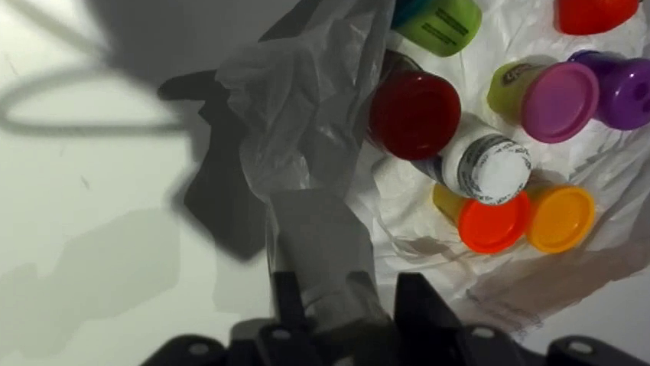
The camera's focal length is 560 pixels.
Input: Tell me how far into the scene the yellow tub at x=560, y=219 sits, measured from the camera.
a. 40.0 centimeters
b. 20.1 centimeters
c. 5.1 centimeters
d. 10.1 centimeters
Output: a
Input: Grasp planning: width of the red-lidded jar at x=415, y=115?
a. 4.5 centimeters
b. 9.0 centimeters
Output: a
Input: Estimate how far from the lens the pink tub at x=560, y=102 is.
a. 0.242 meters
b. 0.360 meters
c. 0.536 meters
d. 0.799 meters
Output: b
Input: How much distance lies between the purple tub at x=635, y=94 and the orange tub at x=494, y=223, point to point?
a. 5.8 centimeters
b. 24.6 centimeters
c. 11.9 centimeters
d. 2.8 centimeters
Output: c
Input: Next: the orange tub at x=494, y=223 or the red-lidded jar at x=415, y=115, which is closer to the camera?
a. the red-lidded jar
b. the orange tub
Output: a
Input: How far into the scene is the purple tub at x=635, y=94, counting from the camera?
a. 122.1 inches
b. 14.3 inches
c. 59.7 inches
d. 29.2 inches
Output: b
